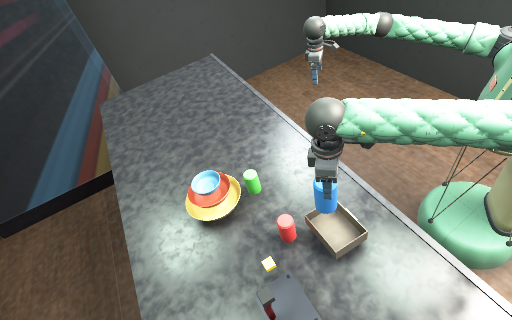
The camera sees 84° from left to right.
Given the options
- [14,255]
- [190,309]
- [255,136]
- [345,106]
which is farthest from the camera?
[14,255]

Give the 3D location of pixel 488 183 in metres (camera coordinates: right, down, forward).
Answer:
(1.660, 0.168, 2.031)

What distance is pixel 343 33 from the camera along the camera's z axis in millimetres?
1236

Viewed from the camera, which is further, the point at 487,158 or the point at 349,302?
the point at 487,158

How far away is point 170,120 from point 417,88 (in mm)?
2526

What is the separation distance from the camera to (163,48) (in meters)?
3.064

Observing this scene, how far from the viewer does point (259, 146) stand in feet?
4.669

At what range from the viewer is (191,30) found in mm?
3094

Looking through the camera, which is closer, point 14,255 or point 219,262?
point 219,262

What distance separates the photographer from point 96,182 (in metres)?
2.756

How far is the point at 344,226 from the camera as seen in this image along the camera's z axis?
0.998 metres

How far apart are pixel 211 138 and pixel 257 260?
75.9cm

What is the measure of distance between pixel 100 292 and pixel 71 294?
0.786ft

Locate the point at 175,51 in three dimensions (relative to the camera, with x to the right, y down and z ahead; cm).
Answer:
(-88.9, -119.8, 314.0)

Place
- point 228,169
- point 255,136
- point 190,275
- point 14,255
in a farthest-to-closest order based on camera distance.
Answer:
point 14,255
point 255,136
point 228,169
point 190,275

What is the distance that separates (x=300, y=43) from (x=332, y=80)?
0.863 meters

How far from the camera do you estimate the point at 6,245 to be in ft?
8.462

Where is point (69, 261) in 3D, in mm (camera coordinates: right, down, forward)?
(-1516, 825, 2312)

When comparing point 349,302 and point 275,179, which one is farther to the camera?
point 275,179

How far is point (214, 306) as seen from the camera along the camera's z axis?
92.9 cm

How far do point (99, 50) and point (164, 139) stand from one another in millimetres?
1820

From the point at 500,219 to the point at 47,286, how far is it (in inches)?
120.63

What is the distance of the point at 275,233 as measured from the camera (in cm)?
106.8
